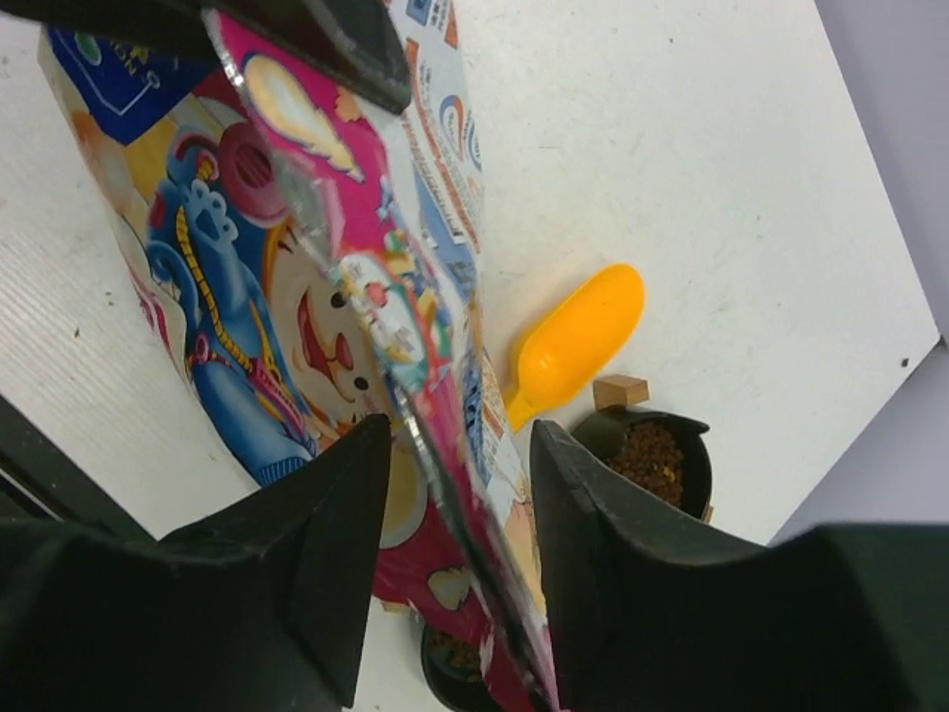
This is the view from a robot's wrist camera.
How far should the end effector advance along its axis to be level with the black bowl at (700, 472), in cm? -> 14.9 centimeters
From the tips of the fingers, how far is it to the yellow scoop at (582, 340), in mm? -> 283 millimeters
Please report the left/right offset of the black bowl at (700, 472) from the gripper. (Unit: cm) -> 18.9 centimeters right
